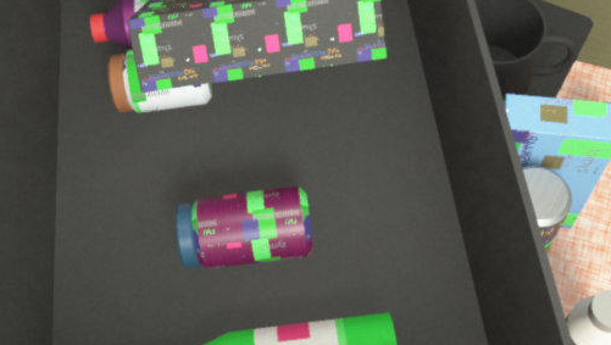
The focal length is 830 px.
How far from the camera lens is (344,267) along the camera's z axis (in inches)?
30.64

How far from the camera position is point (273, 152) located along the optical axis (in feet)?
2.754

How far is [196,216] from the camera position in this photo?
0.737 meters

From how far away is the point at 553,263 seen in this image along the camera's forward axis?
775mm

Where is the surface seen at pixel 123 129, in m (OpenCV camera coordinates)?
(-0.190, -0.045, 0.861)

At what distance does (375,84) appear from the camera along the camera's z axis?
87.2 centimetres

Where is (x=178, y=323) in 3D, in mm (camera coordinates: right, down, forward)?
(-116, 139, 760)

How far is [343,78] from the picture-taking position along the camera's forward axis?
2.879ft

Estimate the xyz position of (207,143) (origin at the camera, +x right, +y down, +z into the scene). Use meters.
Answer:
(-0.100, -0.030, 0.848)

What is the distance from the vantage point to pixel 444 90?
780 millimetres

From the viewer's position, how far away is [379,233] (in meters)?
0.793

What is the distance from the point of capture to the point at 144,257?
0.792 meters

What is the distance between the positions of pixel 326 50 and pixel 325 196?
192 mm
